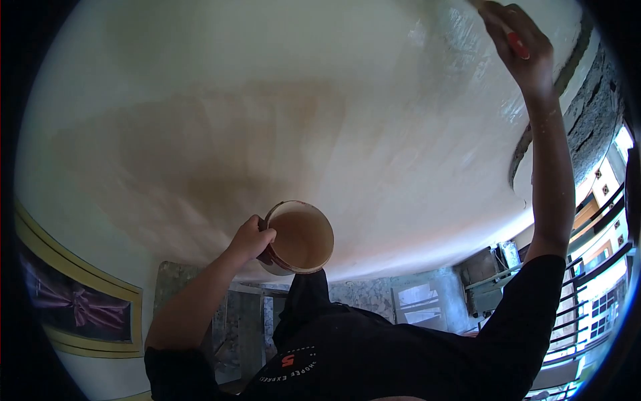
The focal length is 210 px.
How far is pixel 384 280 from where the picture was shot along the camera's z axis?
193.8 centimetres

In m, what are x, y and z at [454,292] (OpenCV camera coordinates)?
(1.482, 1.148, 1.882)

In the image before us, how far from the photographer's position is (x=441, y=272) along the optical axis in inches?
80.42

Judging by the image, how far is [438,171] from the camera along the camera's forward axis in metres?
0.543

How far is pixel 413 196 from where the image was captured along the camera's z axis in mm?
660

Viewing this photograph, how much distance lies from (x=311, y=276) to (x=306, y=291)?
85mm

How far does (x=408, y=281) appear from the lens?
1961mm

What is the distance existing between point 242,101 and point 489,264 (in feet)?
8.395

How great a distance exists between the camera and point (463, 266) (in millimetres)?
2159

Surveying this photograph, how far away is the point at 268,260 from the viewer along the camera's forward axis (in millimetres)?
398

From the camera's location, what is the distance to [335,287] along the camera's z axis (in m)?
1.780

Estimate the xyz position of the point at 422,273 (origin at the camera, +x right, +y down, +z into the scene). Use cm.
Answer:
(106.8, 88.9, 204.3)

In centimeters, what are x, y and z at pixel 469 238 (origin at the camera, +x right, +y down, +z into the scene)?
(103.7, 31.9, 122.5)

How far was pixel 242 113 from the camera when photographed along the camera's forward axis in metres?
0.342

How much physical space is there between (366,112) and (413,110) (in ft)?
0.324

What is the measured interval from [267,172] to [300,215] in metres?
0.183
